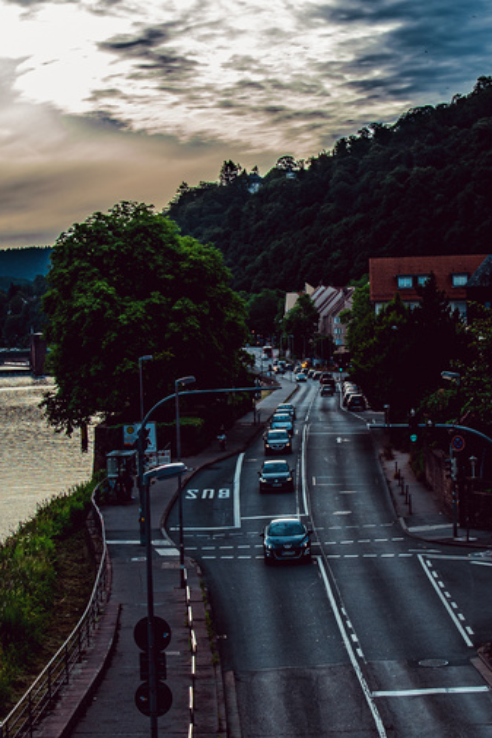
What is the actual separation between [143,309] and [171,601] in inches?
1429

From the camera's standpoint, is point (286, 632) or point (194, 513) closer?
point (286, 632)

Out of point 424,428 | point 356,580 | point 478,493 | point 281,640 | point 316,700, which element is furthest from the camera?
point 424,428

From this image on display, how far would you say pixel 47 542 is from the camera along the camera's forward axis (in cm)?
5192

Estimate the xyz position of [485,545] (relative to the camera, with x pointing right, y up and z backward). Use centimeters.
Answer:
(1008, -745, -4807)

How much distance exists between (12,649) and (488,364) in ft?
90.4

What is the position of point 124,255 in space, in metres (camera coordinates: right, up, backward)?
(-7.91, 7.42, -77.37)

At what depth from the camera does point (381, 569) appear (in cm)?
4453

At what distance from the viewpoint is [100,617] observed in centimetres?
3784

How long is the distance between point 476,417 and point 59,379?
31690 millimetres

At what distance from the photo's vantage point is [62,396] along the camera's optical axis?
247 feet

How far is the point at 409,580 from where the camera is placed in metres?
42.3

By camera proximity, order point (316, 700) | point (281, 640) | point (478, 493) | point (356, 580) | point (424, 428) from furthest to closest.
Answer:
1. point (424, 428)
2. point (478, 493)
3. point (356, 580)
4. point (281, 640)
5. point (316, 700)

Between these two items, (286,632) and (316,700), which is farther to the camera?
(286,632)

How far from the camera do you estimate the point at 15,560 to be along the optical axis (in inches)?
1896

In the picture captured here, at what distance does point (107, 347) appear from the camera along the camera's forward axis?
241 ft

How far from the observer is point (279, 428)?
256 ft

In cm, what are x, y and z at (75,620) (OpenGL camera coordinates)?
(-615, -908, -4182)

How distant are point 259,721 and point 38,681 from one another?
530 centimetres

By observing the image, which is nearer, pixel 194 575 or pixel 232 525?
pixel 194 575

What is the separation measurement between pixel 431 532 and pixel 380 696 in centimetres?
2314

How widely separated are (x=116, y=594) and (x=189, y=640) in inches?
328

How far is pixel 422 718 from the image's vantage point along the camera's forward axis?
26.4 meters
